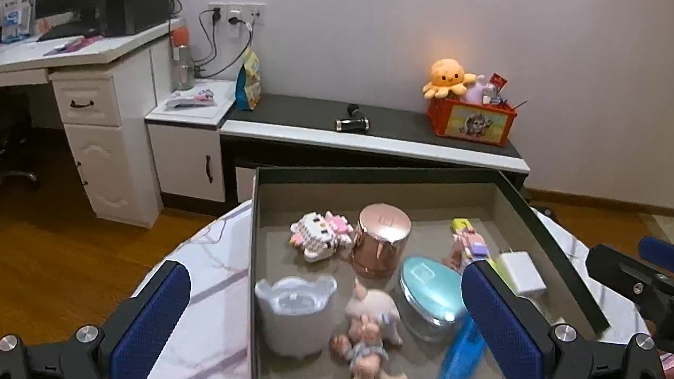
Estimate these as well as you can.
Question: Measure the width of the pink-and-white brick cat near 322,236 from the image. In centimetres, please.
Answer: 5.5 cm

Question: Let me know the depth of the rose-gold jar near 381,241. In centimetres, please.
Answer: 25.5 cm

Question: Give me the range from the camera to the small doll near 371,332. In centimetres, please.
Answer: 19.7 cm

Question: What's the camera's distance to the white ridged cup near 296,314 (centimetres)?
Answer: 19.6 cm

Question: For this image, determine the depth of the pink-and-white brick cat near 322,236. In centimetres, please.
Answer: 28.4 cm

